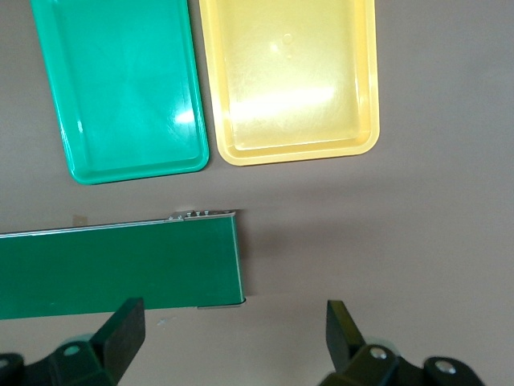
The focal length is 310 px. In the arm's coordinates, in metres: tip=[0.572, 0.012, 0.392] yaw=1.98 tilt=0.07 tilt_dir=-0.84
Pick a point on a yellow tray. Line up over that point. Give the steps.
Yellow tray: at (291, 63)
Going straight down, the gripper lands at: (266, 196)
Offset right in the image: about 0.045 m
Offset up in the image: about 0.224 m
Image right, in the arm's axes = (cos(yaw), sin(yaw)) = (cos(1.98), sin(1.98)) = (-0.398, 0.917)
Image up, in the arm's axes = (-sin(yaw), cos(yaw)) = (-0.917, -0.398)
Move = offset right * image right + offset up * image up = 0.045 * (-0.398, 0.917) + 0.224 * (-0.917, -0.398) = (-0.223, -0.048) m
New position = tip + move = (0.572, 0.012) + (-0.223, -0.048) = (0.349, -0.036) m
Distance to move = sqrt((-0.223)^2 + (-0.048)^2) = 0.228 m
Lined up before moving (within 0.02 m)? 0.228 >= 0.02, so no
